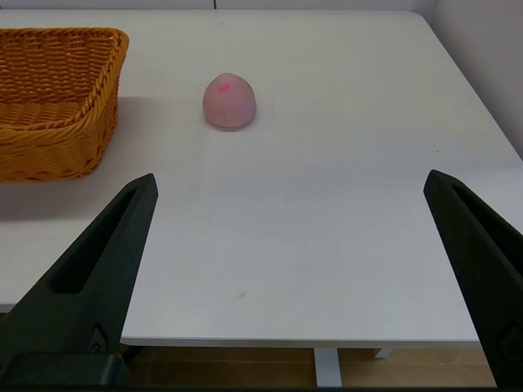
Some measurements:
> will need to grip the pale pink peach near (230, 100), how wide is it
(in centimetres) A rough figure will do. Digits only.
6
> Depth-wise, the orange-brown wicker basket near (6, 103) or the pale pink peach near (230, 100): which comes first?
pale pink peach
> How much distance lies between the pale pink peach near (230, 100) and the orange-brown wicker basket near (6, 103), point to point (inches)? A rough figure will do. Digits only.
12
